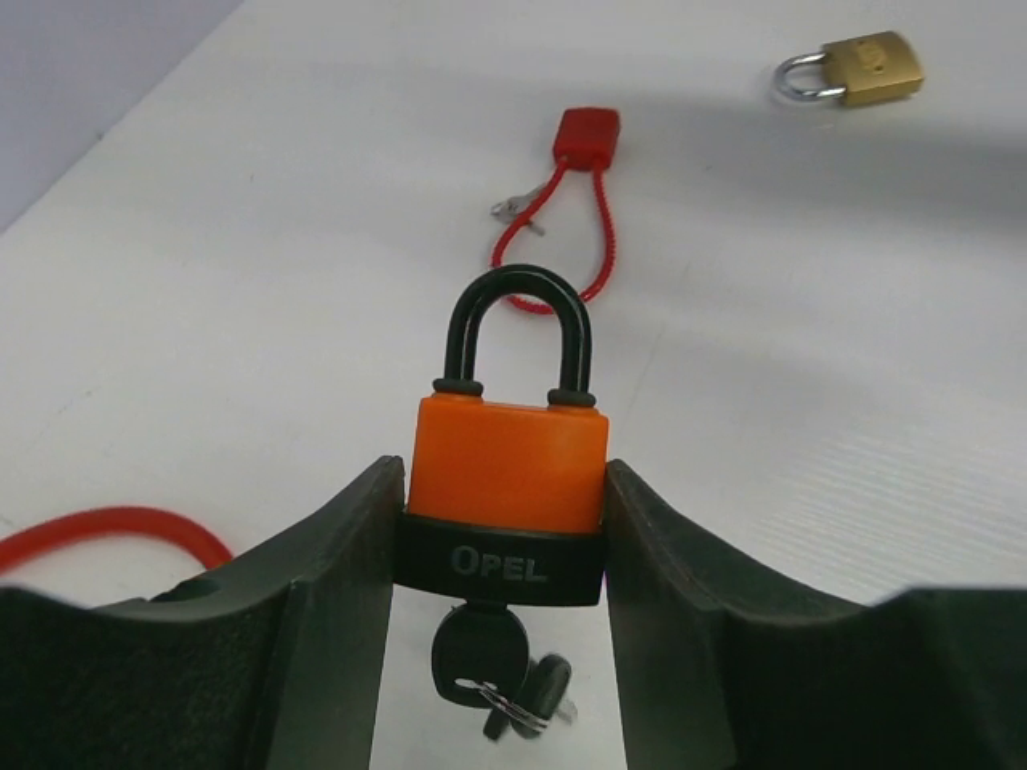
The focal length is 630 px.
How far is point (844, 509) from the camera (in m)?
0.238
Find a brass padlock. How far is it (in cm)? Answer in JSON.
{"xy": [872, 68], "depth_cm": 33.8}
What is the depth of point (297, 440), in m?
0.300
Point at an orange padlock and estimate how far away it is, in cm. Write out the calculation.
Position in the image: (501, 525)
Endpoints: (495, 600), (532, 265)
Size in pixels = √((532 − 495)² + (600 − 265)²) = 337 px
Physical size ≈ 7.1 cm
Distance from the camera = focal length × physical size / size in pixels = 630 × 7.1 / 337 = 13.3 cm
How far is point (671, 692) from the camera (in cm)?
7.9
